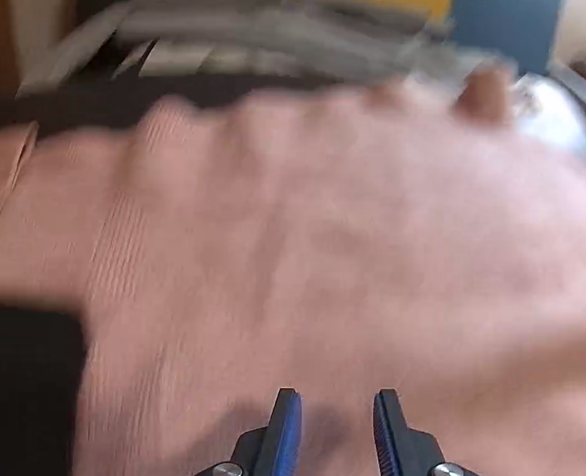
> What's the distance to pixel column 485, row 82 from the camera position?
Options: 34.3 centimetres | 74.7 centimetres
34.3 centimetres
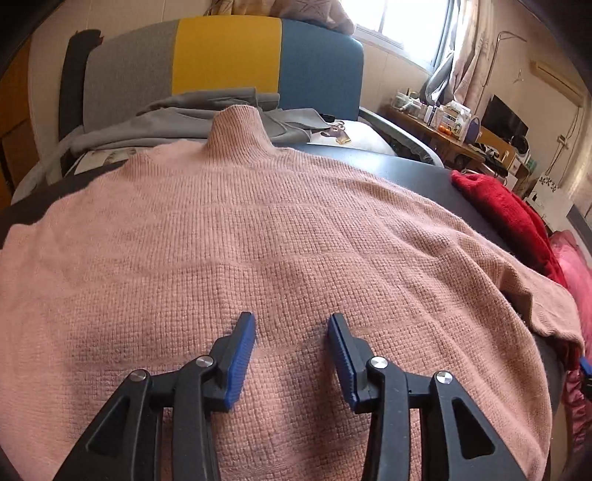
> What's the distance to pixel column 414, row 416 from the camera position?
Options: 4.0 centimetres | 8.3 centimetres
8.3 centimetres
